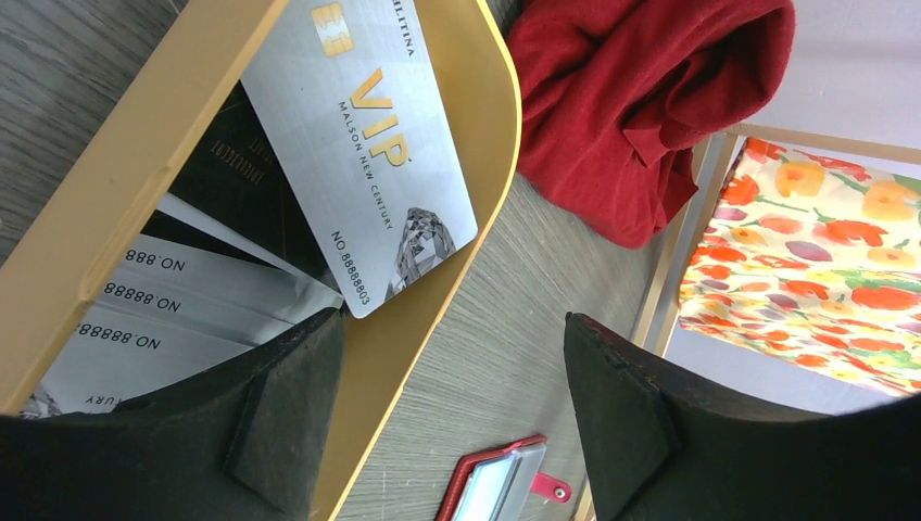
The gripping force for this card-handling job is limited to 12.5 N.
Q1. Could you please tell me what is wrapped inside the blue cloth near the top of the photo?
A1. The cloth is red, not blue.

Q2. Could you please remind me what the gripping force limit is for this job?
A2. 12.5 N

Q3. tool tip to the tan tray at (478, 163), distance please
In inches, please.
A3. 2.3 inches.

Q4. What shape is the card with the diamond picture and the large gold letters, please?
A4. It is a flat rectangle.

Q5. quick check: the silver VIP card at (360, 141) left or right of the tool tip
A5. Left.

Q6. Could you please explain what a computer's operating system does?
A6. It manages the computer's hardware and lets other programs run on it.

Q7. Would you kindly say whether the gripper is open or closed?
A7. It is open.

